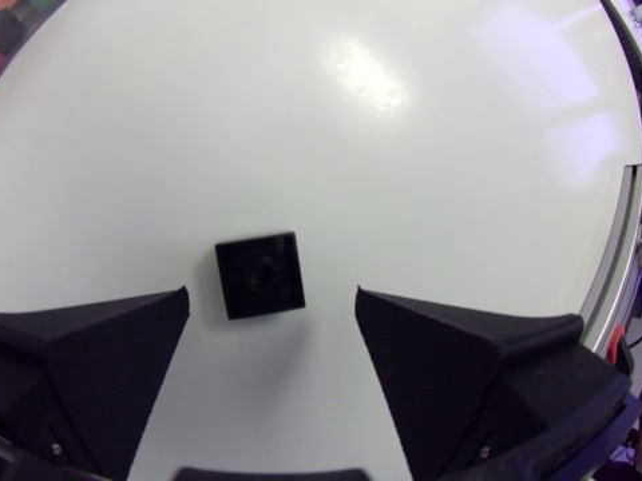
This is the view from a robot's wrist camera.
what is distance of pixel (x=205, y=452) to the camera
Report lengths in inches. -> 5.5in
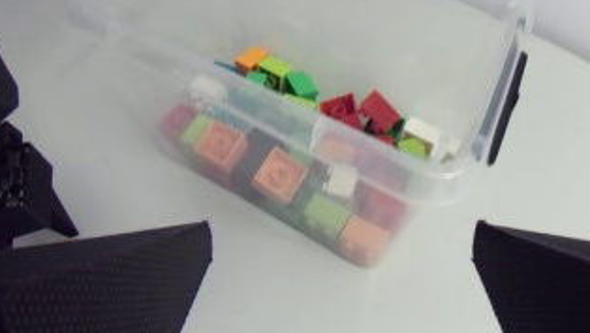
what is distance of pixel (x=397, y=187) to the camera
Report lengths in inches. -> 7.0in
